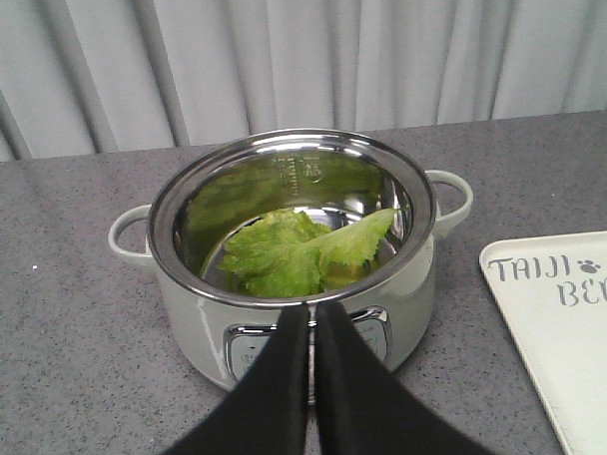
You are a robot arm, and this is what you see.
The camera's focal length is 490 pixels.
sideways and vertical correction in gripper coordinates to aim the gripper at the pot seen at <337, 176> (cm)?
Shift 3.7 centimetres right and 7.7 centimetres down.
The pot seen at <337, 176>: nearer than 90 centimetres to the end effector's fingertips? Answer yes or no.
Yes
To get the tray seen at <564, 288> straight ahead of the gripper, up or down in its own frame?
Move down.
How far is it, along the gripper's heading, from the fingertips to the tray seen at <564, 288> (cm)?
31.4 centimetres forward.
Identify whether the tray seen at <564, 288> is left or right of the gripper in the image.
Should be right.
